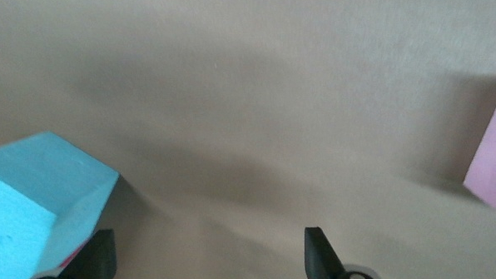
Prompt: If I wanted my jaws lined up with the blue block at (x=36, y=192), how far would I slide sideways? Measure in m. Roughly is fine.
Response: Left: 0.09 meters

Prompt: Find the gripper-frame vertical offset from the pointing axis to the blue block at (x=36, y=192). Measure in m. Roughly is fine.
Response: Up: 0.02 meters

